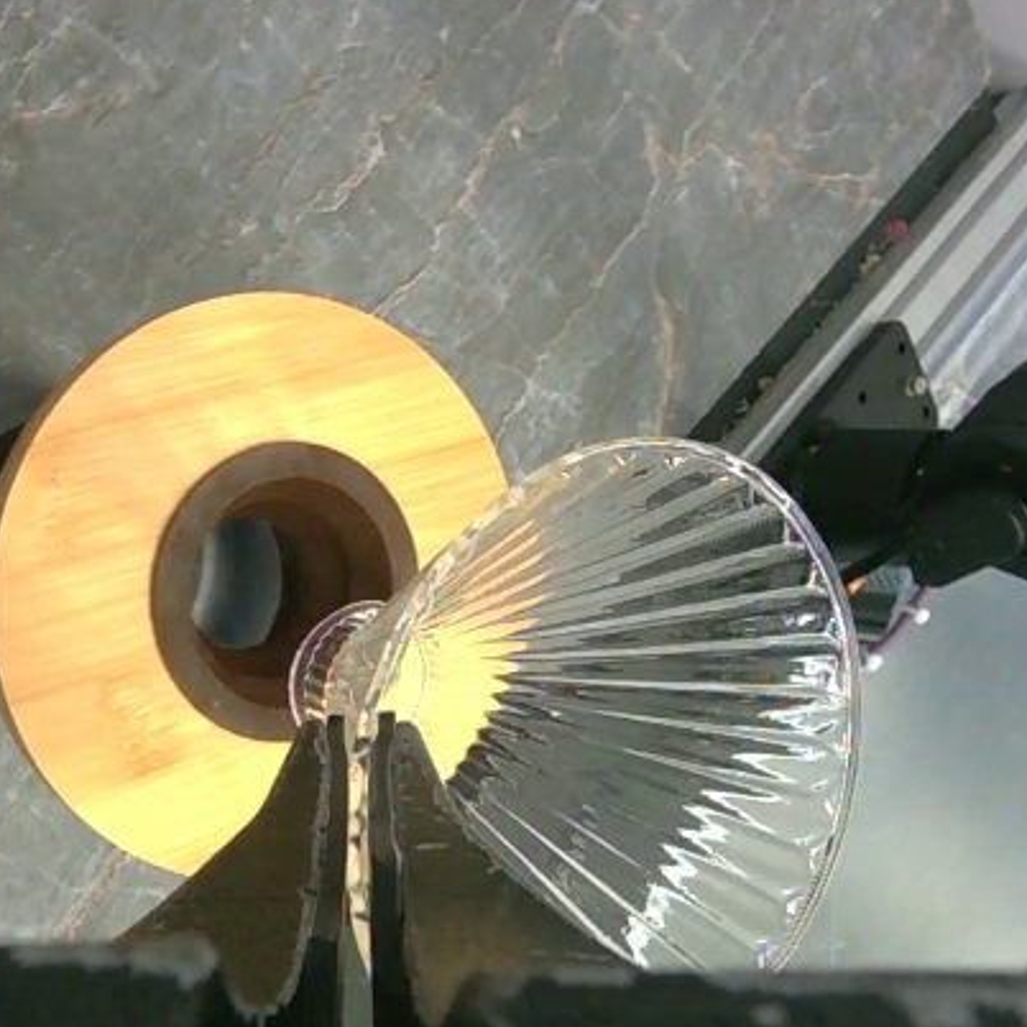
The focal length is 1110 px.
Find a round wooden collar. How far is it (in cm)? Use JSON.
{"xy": [264, 410], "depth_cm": 21.8}
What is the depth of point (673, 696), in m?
0.186
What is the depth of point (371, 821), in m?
0.104
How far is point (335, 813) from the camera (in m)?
0.106
